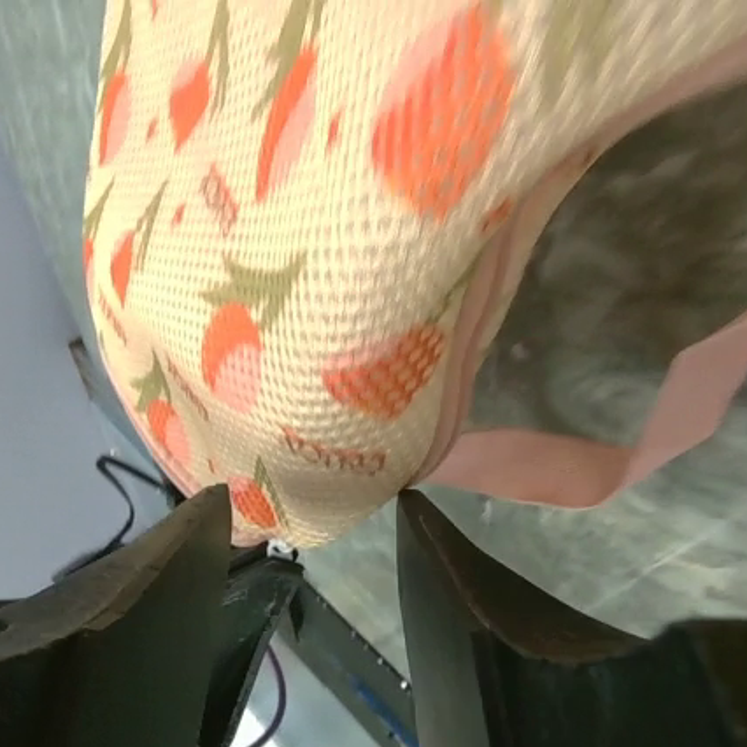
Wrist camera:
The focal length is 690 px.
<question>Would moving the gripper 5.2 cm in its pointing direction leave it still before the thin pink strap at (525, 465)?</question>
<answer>nope</answer>
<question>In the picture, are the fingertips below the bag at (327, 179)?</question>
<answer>Yep.</answer>
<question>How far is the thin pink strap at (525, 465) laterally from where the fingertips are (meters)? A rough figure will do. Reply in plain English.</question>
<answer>The side-to-side move that centers the gripper on the thin pink strap at (525, 465) is 0.06 m right.</answer>
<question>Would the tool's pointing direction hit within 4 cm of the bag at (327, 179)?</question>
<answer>nope</answer>
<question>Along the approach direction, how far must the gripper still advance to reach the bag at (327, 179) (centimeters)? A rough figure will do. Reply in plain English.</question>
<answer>For the fingertips to be even with the bag at (327, 179), the arm must advance 2 cm.</answer>
